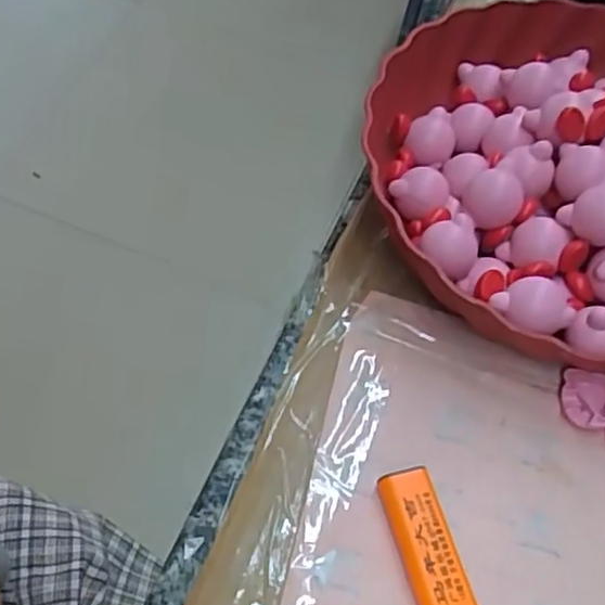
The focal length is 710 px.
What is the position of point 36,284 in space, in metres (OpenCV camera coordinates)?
(-0.571, -0.034, 1.519)

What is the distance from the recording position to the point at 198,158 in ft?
6.777

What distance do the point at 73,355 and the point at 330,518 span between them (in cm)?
134.7

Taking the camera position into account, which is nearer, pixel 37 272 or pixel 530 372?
pixel 530 372

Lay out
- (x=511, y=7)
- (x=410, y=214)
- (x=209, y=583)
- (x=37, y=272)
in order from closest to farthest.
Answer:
(x=209, y=583) → (x=410, y=214) → (x=511, y=7) → (x=37, y=272)

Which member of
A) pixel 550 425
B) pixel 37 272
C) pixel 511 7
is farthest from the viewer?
pixel 37 272

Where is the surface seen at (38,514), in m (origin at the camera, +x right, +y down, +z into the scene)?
(-0.154, 0.124, 0.398)

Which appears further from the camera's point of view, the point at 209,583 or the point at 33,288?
the point at 33,288

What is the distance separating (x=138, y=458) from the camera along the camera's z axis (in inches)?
62.22

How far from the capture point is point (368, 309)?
0.378 m

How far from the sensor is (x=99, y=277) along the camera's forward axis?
1.494 m

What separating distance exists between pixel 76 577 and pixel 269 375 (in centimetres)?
15.5

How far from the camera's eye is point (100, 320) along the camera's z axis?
5.036 feet

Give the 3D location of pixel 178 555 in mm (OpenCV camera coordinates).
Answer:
(-55, 113, 302)

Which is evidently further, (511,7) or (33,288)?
(33,288)

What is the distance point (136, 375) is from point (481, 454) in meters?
1.314

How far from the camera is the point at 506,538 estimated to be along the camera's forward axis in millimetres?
317

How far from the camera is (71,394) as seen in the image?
1571 millimetres

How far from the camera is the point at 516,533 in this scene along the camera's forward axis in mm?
319

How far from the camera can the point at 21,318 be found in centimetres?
153.6

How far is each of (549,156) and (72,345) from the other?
4.398 ft

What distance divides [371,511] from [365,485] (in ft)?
0.041

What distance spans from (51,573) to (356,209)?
0.879 feet
